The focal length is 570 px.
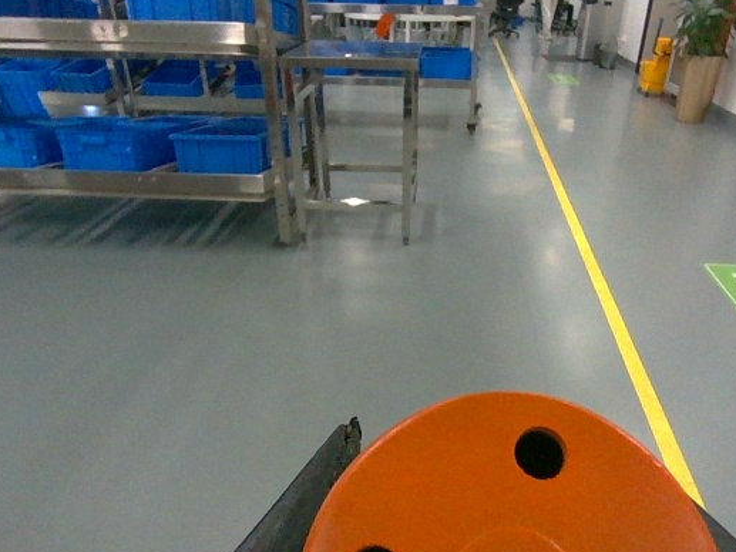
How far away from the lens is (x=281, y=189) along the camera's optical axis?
2471 millimetres

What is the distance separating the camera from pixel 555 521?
2.48 inches

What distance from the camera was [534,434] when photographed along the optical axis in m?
0.065

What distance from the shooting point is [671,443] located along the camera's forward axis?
1.443 meters

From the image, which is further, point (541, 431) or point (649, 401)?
point (649, 401)

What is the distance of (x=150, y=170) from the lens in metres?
2.510

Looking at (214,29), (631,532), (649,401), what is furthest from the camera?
(214,29)

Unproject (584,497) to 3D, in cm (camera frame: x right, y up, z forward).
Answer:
(2.5, -2.5, 6.2)

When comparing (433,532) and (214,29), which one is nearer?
(433,532)

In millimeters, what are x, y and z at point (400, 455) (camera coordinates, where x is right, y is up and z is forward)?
(4, -21, 66)

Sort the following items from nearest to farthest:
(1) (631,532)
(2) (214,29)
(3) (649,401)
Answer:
(1) (631,532) < (3) (649,401) < (2) (214,29)

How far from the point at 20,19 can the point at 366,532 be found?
2.571 m

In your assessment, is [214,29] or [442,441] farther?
[214,29]

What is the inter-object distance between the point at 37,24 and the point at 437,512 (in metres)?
2.546

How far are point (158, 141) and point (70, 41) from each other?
1.673 feet

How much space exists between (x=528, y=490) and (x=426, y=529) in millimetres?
13

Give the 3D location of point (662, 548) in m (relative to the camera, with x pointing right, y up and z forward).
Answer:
(0.033, -0.031, 0.060)

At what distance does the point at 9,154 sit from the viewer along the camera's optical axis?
249.5cm

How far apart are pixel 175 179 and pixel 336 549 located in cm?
245.3

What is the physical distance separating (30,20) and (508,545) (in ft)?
8.399

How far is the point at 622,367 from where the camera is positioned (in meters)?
1.741

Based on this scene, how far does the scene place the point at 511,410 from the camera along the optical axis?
6.6 centimetres

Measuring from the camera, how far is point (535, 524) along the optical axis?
0.208 feet
